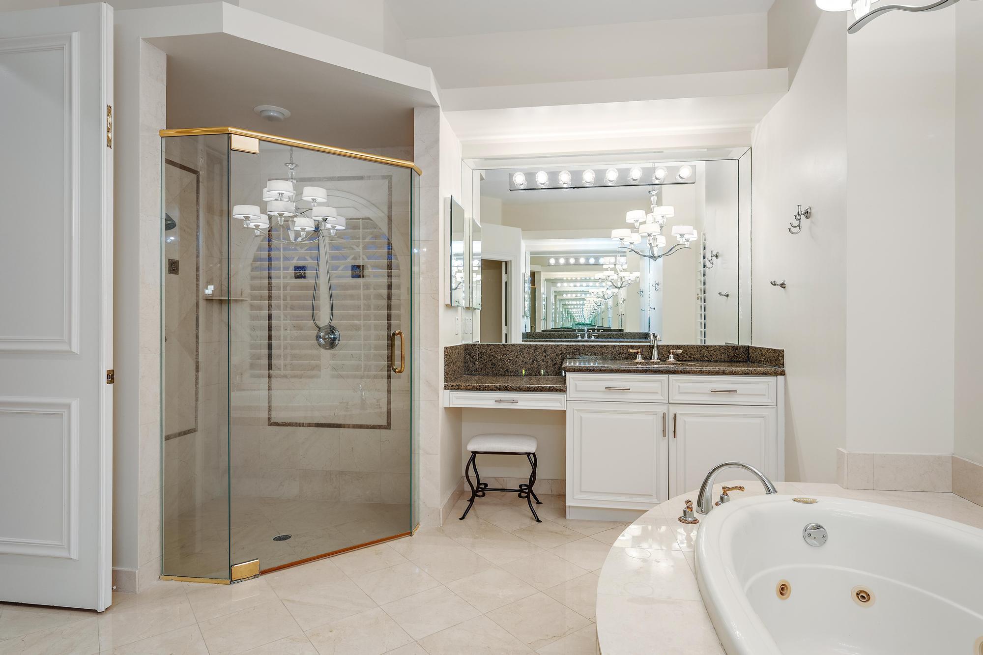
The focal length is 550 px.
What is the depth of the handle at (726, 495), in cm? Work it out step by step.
Edge pixels: (714, 504), (744, 487)
True size: about 13.1 cm
Size in the image = sqrt((744 - 714)^2 + (504 - 487)^2) = 34 px
Depth = focal length * true size / size in the image = 550 * 13.1 / 34 = 211.9 cm
